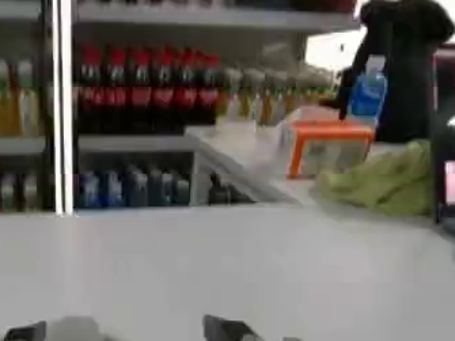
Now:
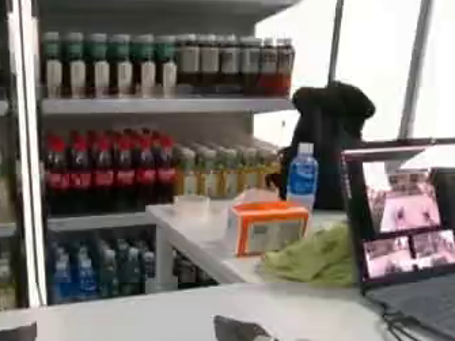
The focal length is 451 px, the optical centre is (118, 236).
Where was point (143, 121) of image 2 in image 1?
[185, 37]
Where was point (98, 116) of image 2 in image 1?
[138, 26]
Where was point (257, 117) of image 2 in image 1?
[312, 40]
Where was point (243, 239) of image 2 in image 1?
[297, 159]
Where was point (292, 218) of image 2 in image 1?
[355, 138]
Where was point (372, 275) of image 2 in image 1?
[450, 201]
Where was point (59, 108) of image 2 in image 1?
[96, 14]
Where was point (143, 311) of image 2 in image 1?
[185, 223]
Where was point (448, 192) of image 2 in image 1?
out of view
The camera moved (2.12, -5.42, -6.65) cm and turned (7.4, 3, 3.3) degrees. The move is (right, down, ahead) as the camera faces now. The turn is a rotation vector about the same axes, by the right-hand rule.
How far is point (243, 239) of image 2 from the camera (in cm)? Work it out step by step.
Same point in image 1: (297, 159)
Lens distortion: small
With the camera's turn undone = (297, 159) rotated by (-7.4, -3, -3.3) degrees = (265, 210)
Disparity in y = 210 - 239 = -29 px
Pixels from centre = 210 - 236 = -26 px
Depth = (focal length * move down - pixels from centre * move ahead) / disparity = (451 * (-5.42) - (-26) * (-6.65)) / (-29) = (-2444.42 - 172.9) / (-29) = -2617.32 / (-29) = 90.3 cm
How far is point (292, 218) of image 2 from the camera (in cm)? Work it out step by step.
Same point in image 1: (355, 138)
Lens distortion: small
With the camera's turn undone = (355, 138) rotated by (-7.4, -3, -3.3) degrees = (317, 187)
Disparity in y = 187 - 218 = -31 px
Pixels from centre = 187 - 236 = -49 px
Depth = (focal length * move down - pixels from centre * move ahead) / disparity = (451 * (-5.42) - (-49) * (-6.65)) / (-31) = (-2444.42 - 325.85) / (-31) = -2770.27 / (-31) = 89.4 cm
